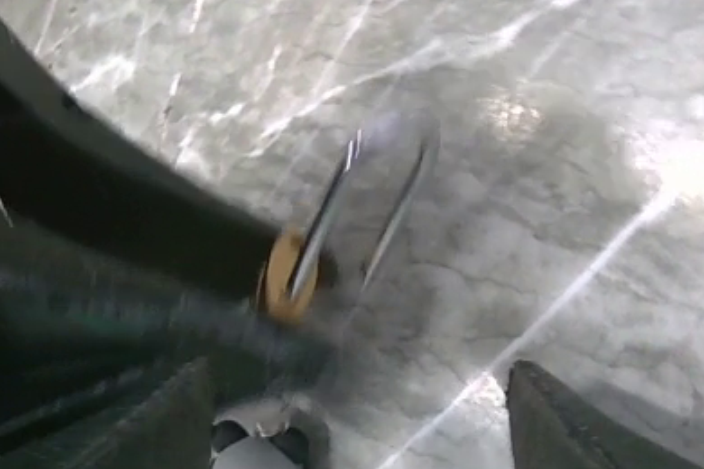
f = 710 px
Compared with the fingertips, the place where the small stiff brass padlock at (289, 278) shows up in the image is higher.
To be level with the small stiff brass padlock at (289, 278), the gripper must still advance 0.032 m.
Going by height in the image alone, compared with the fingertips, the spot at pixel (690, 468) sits lower.
